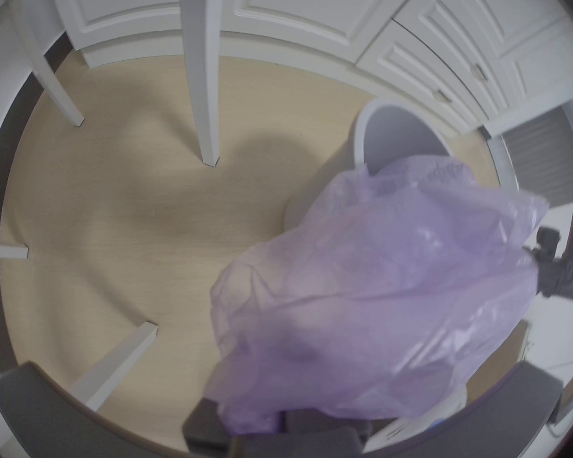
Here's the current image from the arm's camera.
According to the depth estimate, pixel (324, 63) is 0.40 metres from the camera.
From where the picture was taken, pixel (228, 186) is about 0.32 metres away.
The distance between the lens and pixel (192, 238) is 0.29 metres.
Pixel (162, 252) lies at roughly 0.27 metres from the camera.
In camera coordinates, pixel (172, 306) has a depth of 0.26 metres.
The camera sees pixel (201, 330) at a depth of 0.27 metres.
